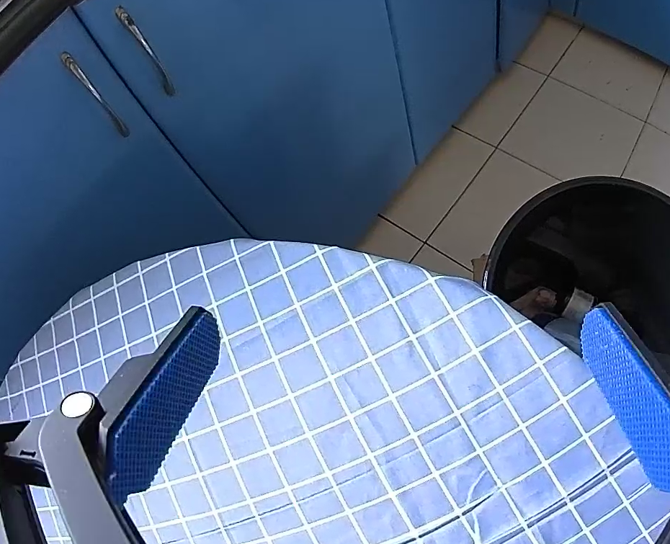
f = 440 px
The direct distance between point (371, 228) and the checked tablecloth @ (373, 421) works out to 753mm.
The camera depth at the checked tablecloth @ (373, 421) is 244mm.
Seen from the camera, point (518, 277) lies at a depth of 473mm.
Seen from the camera, point (346, 519) lies at a depth of 226mm.
From point (346, 519) to point (107, 206) it is 381mm.
